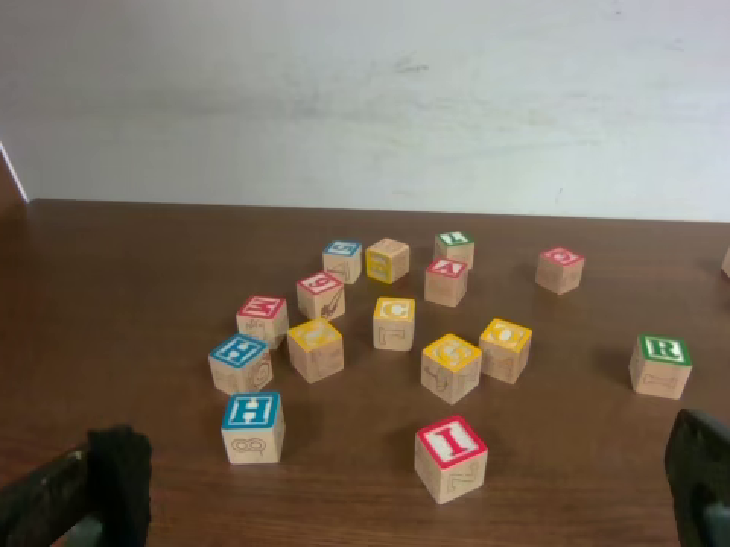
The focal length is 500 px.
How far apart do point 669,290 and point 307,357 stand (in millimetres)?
349

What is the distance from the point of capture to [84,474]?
77 millimetres

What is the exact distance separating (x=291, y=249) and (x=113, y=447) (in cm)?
46.8

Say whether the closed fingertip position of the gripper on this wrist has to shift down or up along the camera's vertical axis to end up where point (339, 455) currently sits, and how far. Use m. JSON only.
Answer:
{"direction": "down", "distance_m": 0.078}

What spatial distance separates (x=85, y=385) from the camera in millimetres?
370

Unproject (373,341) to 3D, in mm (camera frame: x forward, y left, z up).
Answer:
(389, -7, -53)

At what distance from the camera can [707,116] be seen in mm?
530

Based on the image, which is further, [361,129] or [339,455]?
[361,129]

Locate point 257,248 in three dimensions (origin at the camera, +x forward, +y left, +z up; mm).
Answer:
(554, 118, 28)

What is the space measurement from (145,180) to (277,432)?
50.2cm

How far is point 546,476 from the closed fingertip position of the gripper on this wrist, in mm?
231

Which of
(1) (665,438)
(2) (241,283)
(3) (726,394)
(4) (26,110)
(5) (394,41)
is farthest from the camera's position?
(4) (26,110)

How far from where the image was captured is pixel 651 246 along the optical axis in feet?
1.737

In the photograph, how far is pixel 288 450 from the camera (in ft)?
1.012

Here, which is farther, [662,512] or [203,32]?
[203,32]

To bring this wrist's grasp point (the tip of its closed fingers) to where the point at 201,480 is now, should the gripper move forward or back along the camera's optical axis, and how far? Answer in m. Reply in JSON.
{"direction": "forward", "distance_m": 0.198}

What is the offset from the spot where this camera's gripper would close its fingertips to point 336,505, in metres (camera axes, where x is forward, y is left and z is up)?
(0.179, 0.020, -0.095)

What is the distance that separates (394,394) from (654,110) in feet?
1.474

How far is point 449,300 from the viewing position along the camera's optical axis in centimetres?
43.8

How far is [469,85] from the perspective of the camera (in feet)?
1.817

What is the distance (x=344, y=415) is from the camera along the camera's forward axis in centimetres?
33.1

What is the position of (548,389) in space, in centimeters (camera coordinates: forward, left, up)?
(34.6, -13.1, -8.3)

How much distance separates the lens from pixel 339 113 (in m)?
0.592

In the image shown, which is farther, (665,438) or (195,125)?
(195,125)

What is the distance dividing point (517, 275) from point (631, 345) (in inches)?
5.13

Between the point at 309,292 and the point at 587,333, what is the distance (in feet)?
0.773

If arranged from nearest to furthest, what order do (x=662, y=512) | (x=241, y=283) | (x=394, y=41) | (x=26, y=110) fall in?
(x=662, y=512), (x=241, y=283), (x=394, y=41), (x=26, y=110)
